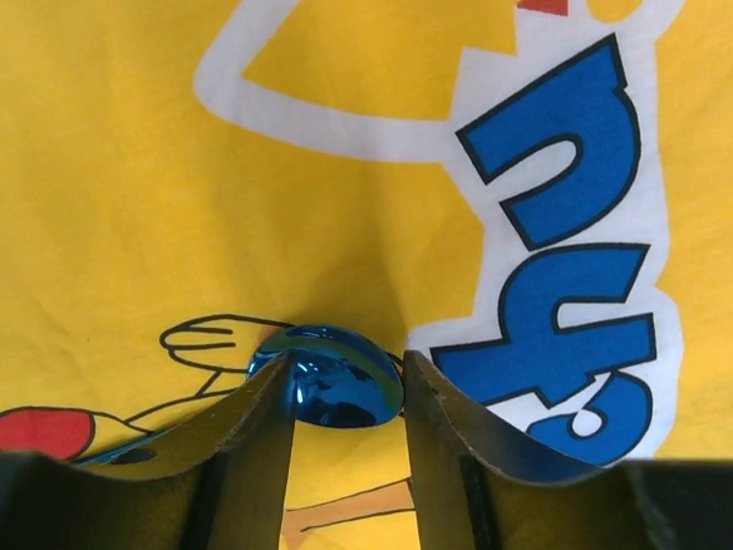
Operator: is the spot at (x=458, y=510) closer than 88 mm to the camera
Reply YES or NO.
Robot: YES
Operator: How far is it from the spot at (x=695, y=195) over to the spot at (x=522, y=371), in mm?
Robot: Roughly 70 mm in a straight line.
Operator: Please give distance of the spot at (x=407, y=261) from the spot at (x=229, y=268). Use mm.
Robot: Around 51 mm, point to point.
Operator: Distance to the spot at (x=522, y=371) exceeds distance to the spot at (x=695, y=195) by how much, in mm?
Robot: My estimate is 21 mm.
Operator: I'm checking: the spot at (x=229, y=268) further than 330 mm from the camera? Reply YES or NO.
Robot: NO
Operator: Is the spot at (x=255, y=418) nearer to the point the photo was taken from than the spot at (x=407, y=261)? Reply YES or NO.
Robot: YES
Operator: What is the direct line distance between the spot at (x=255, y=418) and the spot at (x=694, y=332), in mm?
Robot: Best guess: 139 mm.
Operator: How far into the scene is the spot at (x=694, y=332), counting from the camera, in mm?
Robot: I'd estimate 153 mm.
